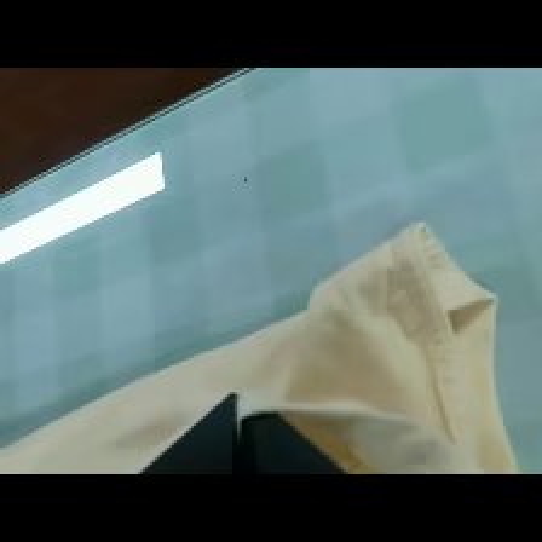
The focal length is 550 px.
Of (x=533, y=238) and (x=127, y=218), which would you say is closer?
(x=533, y=238)

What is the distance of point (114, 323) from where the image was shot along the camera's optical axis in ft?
1.13

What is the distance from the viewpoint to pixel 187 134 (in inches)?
13.43

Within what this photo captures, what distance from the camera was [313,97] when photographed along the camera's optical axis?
30.1 centimetres

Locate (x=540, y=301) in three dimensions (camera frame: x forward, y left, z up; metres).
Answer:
(0.230, -0.126, 0.000)

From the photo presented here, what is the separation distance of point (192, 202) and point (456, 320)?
16.6cm

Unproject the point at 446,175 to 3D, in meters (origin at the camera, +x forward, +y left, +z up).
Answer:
(0.257, -0.098, 0.058)

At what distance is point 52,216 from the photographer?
393mm

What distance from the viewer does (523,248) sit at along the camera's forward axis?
0.24m

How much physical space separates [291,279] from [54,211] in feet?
0.64

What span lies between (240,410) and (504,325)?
0.420ft

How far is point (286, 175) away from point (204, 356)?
10.9 cm

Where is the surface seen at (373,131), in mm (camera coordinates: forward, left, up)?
(279, -70, 85)

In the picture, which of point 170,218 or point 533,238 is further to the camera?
point 170,218

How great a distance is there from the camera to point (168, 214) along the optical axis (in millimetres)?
338

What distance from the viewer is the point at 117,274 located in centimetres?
35.2

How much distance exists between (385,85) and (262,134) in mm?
70

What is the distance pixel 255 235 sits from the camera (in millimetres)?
303

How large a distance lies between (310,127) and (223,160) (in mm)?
55

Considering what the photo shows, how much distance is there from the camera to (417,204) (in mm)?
261
